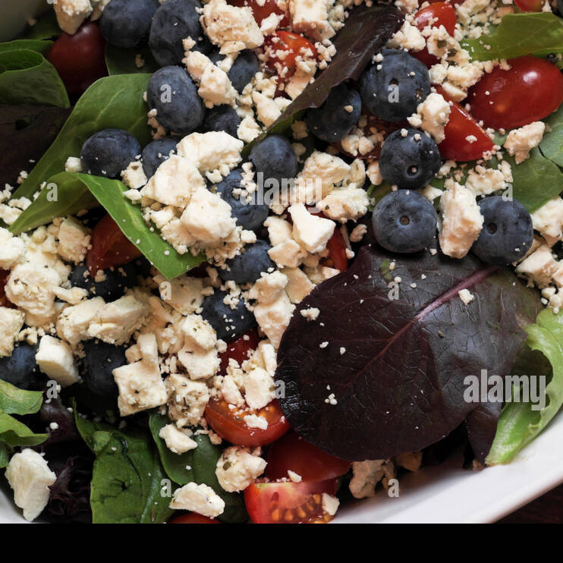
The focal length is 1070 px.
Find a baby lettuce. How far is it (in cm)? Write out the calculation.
Position in the image: (397, 350)
Opposite edges: (284, 413), (520, 283)
Apparent size = √((520 - 284)² + (413 - 283)²) = 269 px
Physical size ≈ 5.8 cm
Depth = focal length × physical size / apparent size = 1070 × 5.8 / 269 = 23.1 cm
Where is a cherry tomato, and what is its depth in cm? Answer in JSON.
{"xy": [517, 94], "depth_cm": 23.4}
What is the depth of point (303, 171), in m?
0.235
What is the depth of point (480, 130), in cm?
23.4
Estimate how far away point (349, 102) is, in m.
0.229
